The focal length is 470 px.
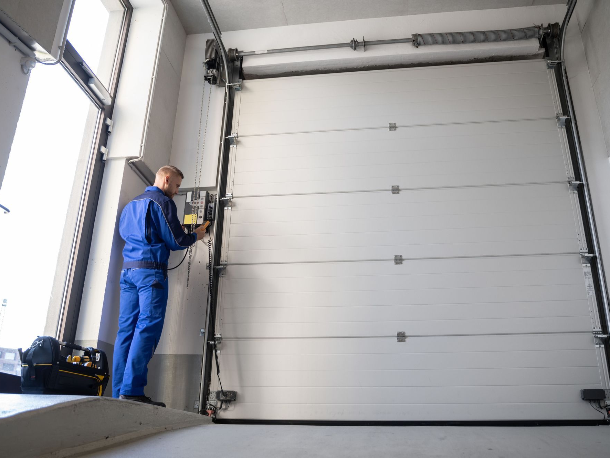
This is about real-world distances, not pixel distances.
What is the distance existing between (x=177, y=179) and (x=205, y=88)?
6.02 ft

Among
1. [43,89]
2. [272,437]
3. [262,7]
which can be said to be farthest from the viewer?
[262,7]

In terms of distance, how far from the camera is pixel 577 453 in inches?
95.7

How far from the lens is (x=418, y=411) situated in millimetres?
4412

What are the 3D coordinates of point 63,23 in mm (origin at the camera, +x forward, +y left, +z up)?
(3755, 1912, 1622)

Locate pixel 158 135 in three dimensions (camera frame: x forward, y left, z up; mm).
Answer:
(5340, 1656, 1048)

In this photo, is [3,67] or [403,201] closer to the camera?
[3,67]

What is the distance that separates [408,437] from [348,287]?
211 cm

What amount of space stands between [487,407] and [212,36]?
213 inches

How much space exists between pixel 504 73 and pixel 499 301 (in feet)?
8.85

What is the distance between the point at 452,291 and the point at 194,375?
2.76 meters

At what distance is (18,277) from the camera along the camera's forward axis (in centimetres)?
377

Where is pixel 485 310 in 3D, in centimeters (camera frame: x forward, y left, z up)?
(465, -179, -80)

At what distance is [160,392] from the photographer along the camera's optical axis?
15.7 feet

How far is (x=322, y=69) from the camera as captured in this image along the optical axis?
230 inches

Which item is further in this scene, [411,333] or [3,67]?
[411,333]

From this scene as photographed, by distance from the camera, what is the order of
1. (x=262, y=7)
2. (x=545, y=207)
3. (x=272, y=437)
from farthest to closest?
1. (x=262, y=7)
2. (x=545, y=207)
3. (x=272, y=437)

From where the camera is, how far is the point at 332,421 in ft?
14.7

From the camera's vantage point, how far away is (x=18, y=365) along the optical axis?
12.3 feet

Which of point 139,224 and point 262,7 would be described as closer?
point 139,224

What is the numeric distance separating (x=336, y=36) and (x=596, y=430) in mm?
4855

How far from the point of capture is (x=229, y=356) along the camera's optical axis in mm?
4832

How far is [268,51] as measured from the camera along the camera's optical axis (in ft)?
19.0
